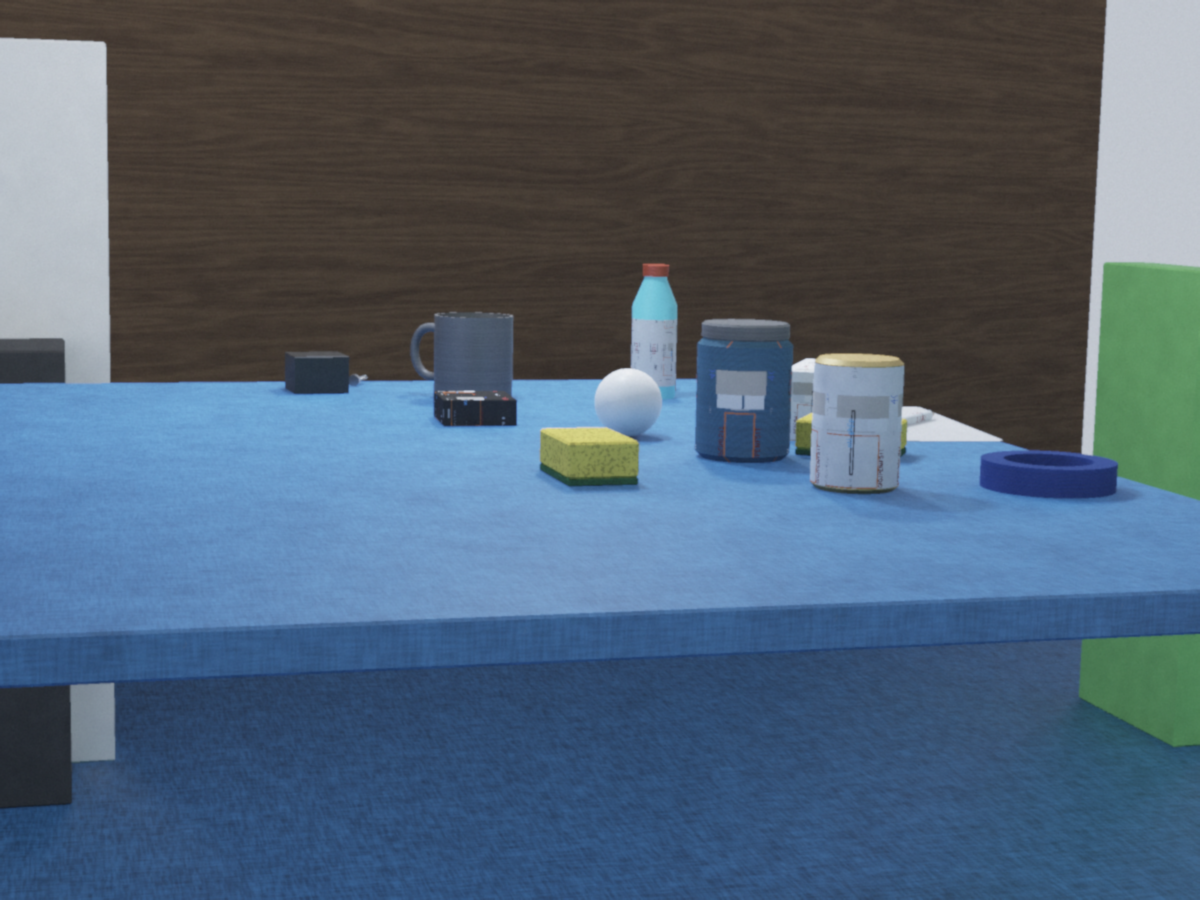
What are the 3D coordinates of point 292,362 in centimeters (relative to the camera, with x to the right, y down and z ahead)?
(-35.3, -10.0, 225.4)

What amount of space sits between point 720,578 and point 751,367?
526 mm

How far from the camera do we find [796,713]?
13.531ft

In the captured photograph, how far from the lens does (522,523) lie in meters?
1.448

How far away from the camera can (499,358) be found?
220.1 cm

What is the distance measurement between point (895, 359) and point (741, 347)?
0.182 meters

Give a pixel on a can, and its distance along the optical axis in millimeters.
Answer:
(856, 423), 1605 millimeters

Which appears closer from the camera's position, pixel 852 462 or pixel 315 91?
pixel 852 462

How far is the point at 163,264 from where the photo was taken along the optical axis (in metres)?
4.936

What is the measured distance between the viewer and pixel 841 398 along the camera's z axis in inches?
63.25

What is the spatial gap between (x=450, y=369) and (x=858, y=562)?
948mm

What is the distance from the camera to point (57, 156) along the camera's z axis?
3513mm

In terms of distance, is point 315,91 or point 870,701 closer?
point 870,701

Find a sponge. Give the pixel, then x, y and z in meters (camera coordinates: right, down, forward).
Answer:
[589,456], at (-0.009, 0.005, 1.625)

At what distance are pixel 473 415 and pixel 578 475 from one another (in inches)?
15.44

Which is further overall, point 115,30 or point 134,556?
point 115,30

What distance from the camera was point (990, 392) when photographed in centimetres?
698.0

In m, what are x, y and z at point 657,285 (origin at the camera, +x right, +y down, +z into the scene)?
(0.066, -0.190, 2.267)

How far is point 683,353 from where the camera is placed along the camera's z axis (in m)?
6.054
